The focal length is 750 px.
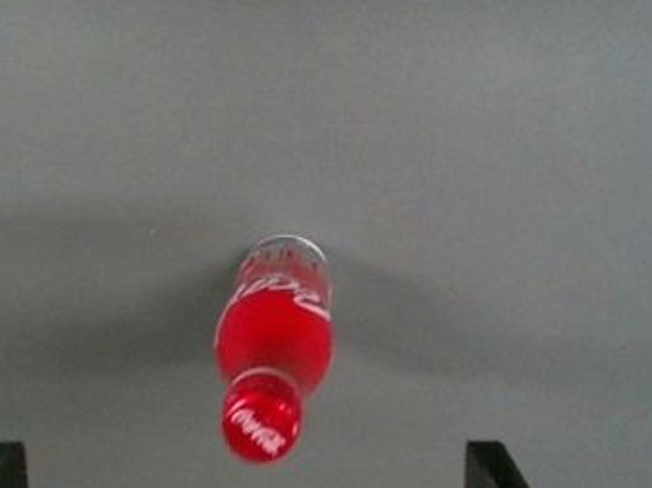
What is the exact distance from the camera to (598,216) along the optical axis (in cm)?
43.1

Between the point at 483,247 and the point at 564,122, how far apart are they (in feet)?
0.273

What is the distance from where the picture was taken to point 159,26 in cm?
40.0

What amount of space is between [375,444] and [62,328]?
200 millimetres

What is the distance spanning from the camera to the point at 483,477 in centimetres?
12.4

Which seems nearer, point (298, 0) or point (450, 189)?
point (298, 0)

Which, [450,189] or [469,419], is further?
[469,419]

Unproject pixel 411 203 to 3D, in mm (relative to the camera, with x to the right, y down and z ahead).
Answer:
(48, -23, 427)

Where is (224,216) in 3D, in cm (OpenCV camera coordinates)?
(-5.8, -1.6, 42.5)

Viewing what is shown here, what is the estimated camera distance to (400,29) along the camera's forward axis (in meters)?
0.404

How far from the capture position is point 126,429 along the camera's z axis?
0.454 meters

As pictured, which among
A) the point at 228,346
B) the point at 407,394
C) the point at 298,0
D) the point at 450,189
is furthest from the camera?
the point at 407,394

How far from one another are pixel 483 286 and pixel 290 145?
13.8 centimetres

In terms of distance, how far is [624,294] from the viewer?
44.2 cm

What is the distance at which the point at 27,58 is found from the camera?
40.2 centimetres

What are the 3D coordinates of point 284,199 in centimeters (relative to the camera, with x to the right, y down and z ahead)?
(-2.4, -2.6, 42.4)

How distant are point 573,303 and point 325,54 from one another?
204mm

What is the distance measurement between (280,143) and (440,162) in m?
0.091

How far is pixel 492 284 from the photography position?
439mm

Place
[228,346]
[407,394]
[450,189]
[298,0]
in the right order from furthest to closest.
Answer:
[407,394] > [450,189] > [298,0] > [228,346]

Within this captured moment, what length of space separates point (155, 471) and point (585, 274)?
0.284 metres

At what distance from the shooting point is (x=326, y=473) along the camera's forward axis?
1.522ft

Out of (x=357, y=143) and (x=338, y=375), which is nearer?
(x=357, y=143)
